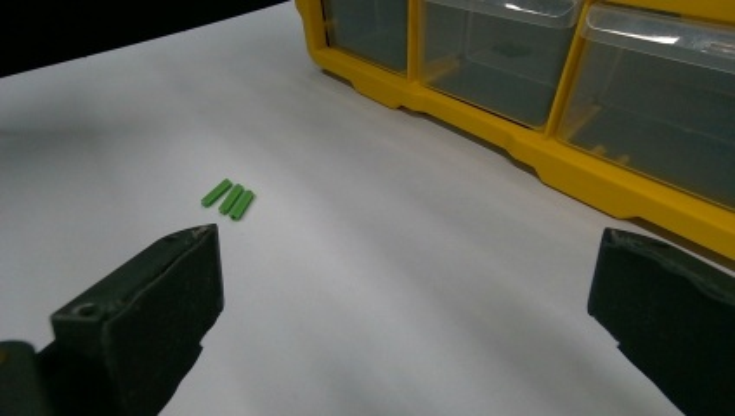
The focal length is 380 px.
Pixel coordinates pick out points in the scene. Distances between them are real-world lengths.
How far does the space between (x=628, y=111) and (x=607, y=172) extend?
0.034 m

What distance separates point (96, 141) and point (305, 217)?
0.231m

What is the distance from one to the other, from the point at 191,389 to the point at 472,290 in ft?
0.459

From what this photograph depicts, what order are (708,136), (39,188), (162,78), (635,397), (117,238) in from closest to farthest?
(635,397) → (708,136) → (117,238) → (39,188) → (162,78)

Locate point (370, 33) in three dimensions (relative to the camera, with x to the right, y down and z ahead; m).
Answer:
(0.002, -0.149, 0.322)

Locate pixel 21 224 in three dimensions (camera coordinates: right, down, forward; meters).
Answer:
(-0.239, 0.011, 0.258)

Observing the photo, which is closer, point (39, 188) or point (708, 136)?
point (708, 136)

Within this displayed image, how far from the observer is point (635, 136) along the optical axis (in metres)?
0.203

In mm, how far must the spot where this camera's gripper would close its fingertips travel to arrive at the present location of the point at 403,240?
109

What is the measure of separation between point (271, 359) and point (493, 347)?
10.2 centimetres

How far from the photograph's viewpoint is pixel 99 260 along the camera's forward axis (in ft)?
0.749

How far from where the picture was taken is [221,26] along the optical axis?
1.759 ft

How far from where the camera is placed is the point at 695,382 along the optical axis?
2.79 inches

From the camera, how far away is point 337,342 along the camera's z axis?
178mm

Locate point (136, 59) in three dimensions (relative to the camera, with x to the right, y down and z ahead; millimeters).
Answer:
(-287, -184, 464)

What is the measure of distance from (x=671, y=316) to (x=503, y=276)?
4.87 inches

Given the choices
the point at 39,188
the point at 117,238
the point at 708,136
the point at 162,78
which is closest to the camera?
the point at 708,136

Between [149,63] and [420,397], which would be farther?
[149,63]

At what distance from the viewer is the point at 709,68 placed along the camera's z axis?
154mm

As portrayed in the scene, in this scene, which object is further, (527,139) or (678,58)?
(527,139)

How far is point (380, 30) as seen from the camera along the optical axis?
1.018 feet

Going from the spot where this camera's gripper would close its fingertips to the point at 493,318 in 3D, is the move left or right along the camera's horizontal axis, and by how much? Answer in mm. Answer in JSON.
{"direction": "right", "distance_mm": 51}

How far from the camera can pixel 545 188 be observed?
0.242m

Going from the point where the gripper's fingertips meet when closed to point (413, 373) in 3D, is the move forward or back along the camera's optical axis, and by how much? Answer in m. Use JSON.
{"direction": "forward", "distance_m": 0.052}

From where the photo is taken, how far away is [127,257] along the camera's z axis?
0.748 ft

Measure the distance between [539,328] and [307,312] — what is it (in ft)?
0.366

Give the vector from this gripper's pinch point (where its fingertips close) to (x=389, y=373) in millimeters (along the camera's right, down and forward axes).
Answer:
(1, 66, 53)
